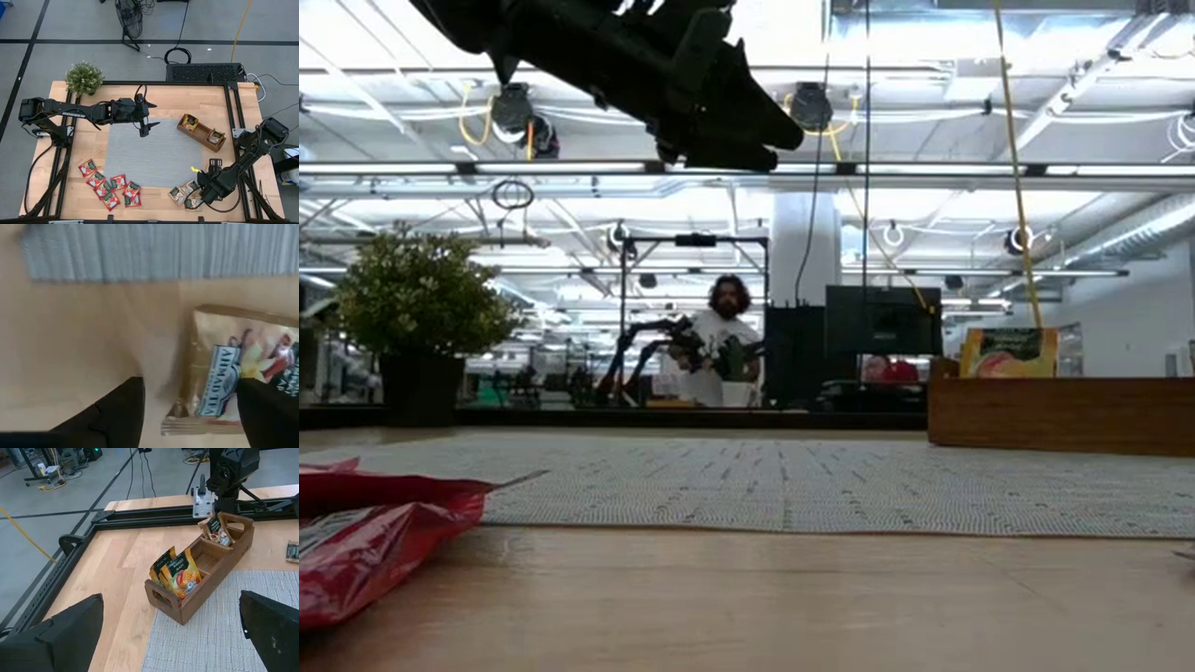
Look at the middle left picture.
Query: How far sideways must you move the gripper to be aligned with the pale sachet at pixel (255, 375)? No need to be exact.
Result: right by 1 inch
